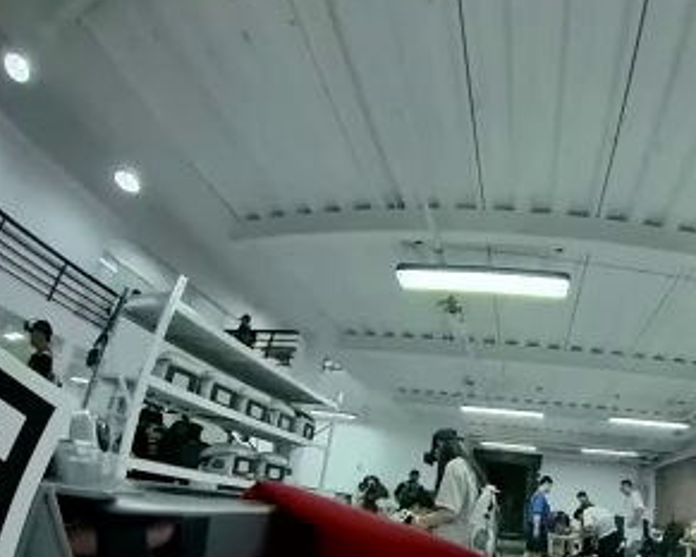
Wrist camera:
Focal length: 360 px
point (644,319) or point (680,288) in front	Point (680,288).
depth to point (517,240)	2.21 m.
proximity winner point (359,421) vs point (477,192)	Point (477,192).
